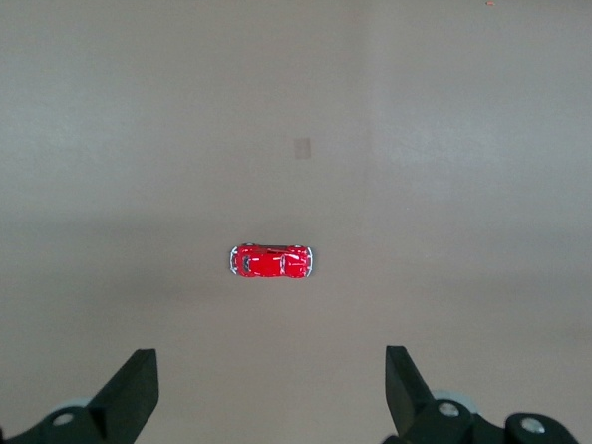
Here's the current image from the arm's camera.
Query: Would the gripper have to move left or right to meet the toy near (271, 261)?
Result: Left
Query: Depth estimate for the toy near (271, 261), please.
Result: 21.0in
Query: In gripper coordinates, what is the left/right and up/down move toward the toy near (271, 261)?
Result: 1.1in left, then 1.7in down
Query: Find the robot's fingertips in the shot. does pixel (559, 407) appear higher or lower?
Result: Lower
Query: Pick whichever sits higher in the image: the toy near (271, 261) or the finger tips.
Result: The toy near (271, 261)
